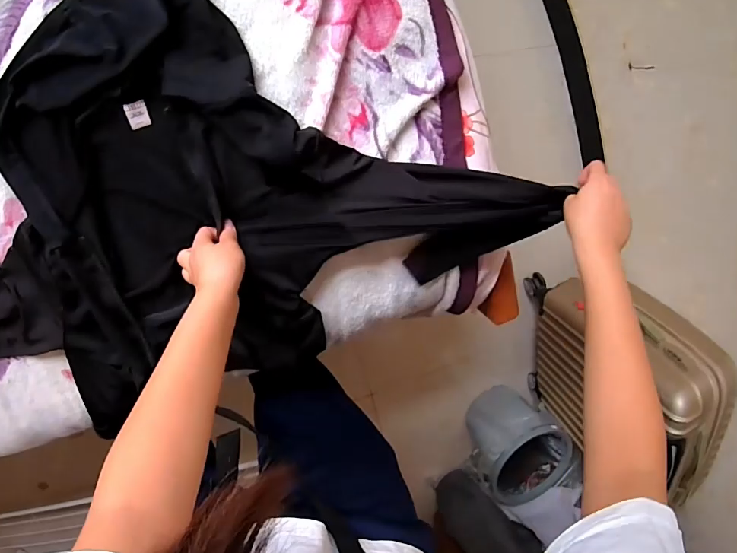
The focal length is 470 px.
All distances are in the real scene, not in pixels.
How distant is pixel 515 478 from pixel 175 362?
4.110ft

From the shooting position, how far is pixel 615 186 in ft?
1.439

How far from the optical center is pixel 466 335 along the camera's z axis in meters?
1.429

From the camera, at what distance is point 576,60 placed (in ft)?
3.567

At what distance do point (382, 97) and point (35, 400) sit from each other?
1.876 feet

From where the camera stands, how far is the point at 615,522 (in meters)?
0.251

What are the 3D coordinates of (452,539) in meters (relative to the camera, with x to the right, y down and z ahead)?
(0.309, 0.798, 1.297)

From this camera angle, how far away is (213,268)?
0.415m

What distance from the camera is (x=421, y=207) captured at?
0.488 m

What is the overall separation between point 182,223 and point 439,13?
1.261 feet

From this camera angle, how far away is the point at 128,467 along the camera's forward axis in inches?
10.50

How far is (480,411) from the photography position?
1.397 m

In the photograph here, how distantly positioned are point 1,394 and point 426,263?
578 mm

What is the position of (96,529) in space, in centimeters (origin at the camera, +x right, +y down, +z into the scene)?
(-16.9, 16.1, 22.8)

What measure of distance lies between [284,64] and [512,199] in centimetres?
27.2

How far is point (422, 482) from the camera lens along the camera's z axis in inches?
57.19

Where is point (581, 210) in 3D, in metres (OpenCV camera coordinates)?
(0.218, -0.073, 0.434)
